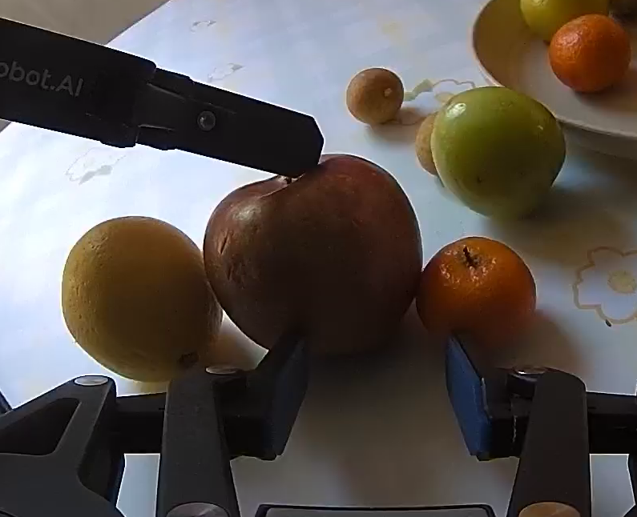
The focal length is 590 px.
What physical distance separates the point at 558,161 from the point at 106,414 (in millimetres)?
166

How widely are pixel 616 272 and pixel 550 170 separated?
0.041 m

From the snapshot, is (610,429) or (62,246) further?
(62,246)

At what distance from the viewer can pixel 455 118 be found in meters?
0.195

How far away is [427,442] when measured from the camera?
0.164m

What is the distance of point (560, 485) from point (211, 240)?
0.115 m

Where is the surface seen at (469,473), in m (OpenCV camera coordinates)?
(0.040, 0.059, 0.153)

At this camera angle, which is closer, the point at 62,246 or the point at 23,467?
the point at 23,467

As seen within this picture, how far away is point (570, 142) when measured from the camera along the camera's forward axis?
23.1 cm

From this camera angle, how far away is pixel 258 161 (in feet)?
0.469

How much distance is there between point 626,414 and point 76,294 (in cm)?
16.4

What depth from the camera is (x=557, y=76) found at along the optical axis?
25.8cm

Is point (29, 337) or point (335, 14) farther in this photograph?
point (335, 14)

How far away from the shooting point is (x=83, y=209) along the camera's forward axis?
318mm

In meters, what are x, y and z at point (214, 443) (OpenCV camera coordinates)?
(-0.014, 0.025, 0.078)

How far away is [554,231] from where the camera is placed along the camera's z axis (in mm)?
203

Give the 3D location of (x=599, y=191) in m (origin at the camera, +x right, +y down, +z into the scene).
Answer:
(0.105, -0.024, 0.208)

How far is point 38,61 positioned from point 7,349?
0.195 m

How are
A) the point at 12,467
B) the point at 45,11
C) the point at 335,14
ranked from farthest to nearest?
1. the point at 45,11
2. the point at 335,14
3. the point at 12,467

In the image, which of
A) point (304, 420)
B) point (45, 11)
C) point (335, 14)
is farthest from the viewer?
point (45, 11)

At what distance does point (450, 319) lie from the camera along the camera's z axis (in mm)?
149

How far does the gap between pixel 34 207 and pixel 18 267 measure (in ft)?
0.182

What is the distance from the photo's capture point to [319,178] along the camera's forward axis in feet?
0.471
